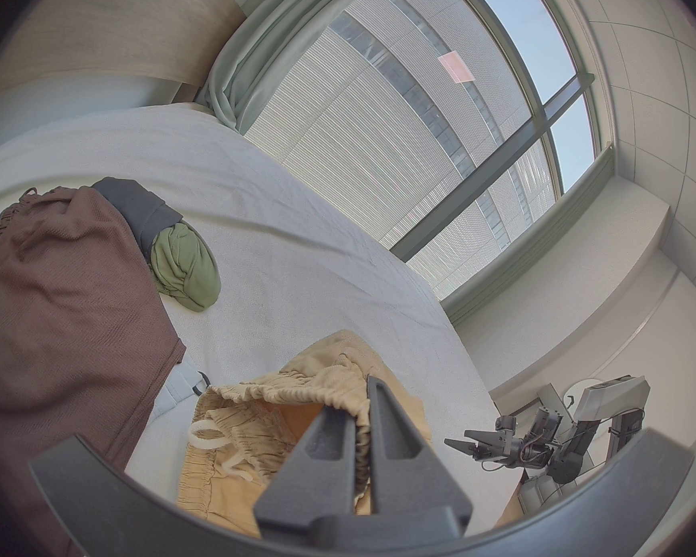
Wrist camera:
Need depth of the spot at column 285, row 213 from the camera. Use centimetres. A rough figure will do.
~62 centimetres

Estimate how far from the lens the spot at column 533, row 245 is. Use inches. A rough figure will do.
~60 inches

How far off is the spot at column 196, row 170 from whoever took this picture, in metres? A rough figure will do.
~0.41 metres

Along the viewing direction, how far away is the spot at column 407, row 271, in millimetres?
~1385 millimetres

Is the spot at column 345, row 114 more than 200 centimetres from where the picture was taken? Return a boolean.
false

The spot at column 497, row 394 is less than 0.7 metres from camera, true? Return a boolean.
false

